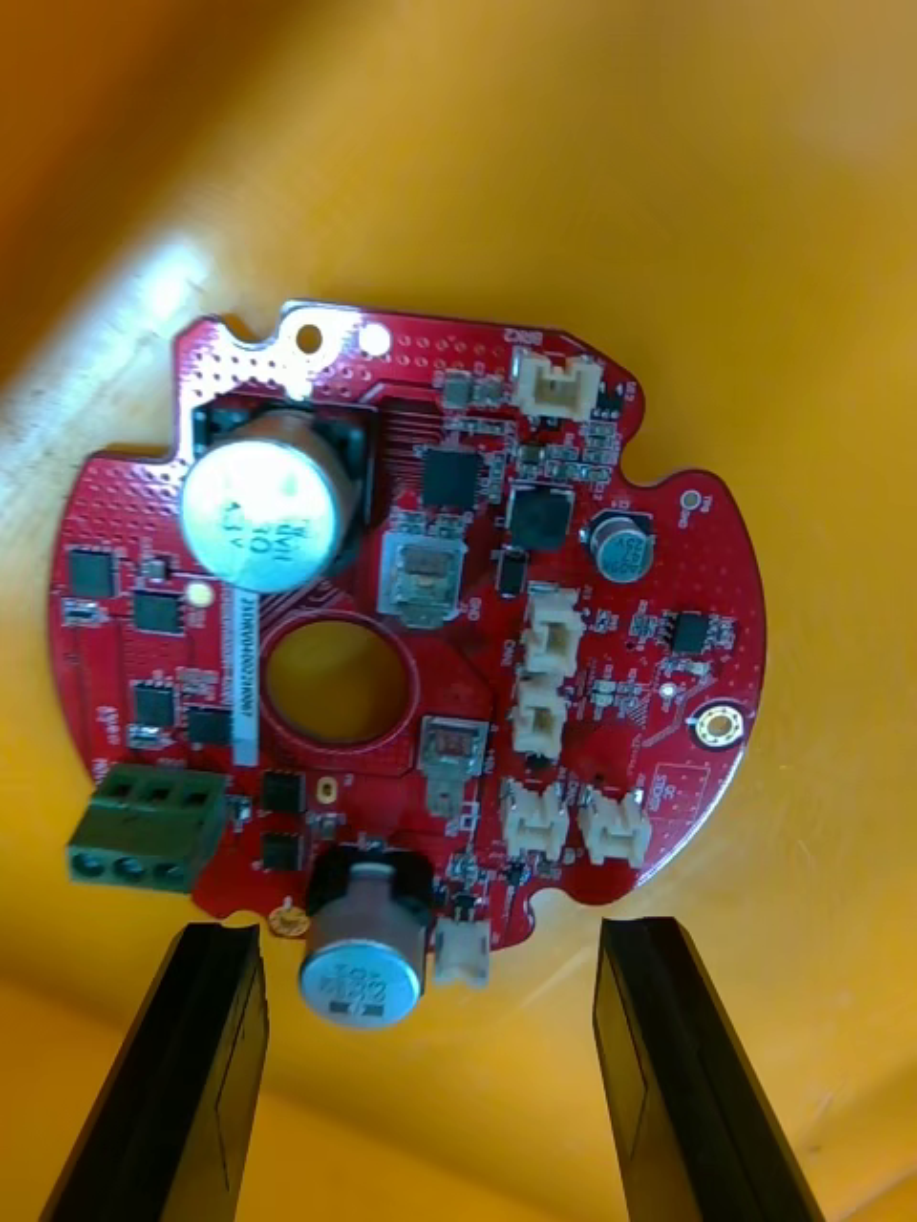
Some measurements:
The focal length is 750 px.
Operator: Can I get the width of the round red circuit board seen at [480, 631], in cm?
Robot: 9.1 centimetres
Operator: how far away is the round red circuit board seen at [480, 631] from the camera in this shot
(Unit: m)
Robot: 0.091 metres
